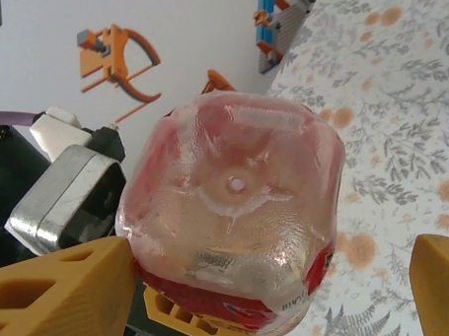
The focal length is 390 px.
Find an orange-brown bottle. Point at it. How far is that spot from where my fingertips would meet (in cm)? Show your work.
Where the fingertips would meet: at (272, 254), depth ≈ 9.4 cm
Orange-brown bottle: at (226, 217), depth ≈ 9.3 cm
Ahead = object depth - fingertip depth = 9.3 - 9.4 = -0.1 cm
Right of the fingertips ≈ -1.1 cm
Down from the fingertips ≈ -0.9 cm
Straight-line distance = √(ahead² + right² + down²) = √((-0.1)² + (-1.1)² + (-0.9)²) = 1.4 cm
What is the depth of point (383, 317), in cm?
46.4
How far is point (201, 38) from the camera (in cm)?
81.1
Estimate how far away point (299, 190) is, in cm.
9.6
